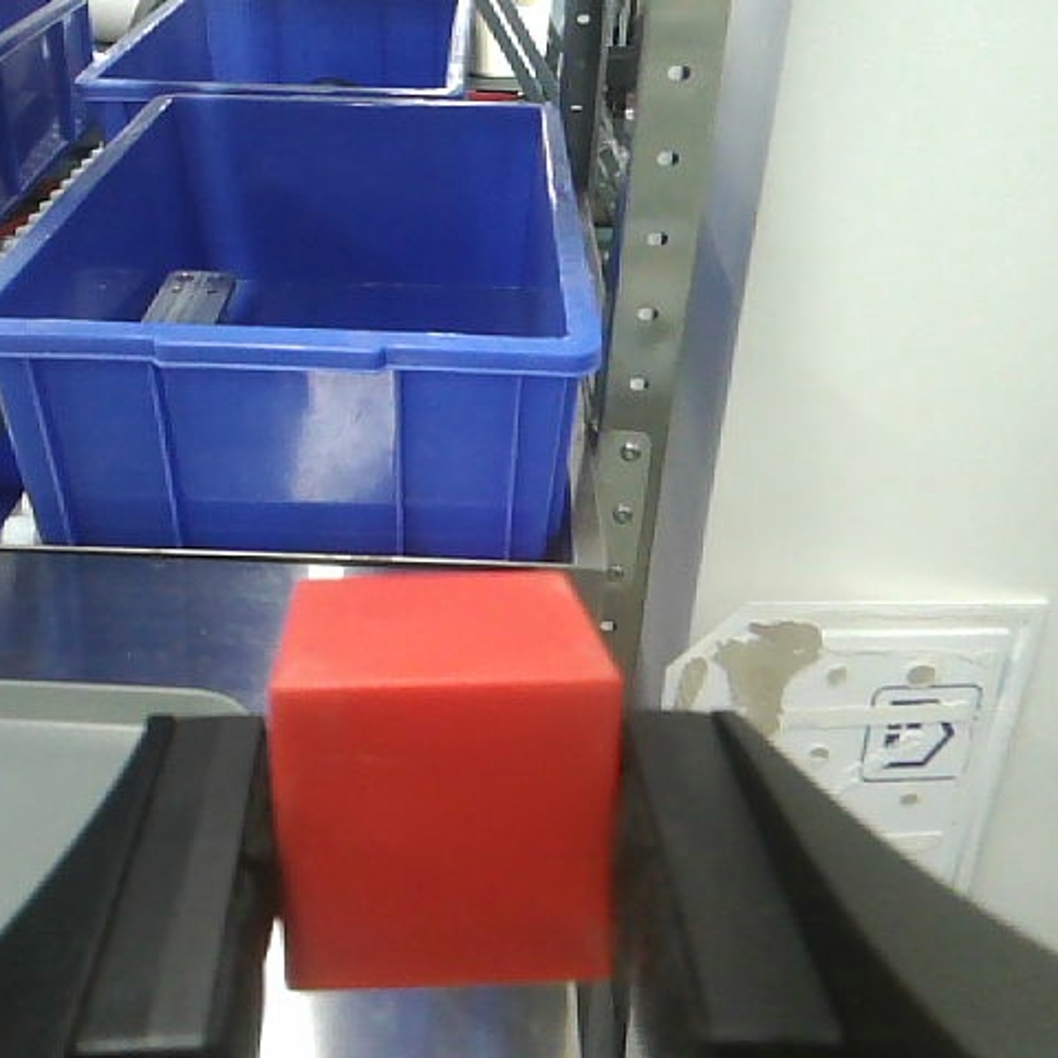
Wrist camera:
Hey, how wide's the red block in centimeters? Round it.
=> ~3 cm.
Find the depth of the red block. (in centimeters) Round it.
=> ~11 cm.
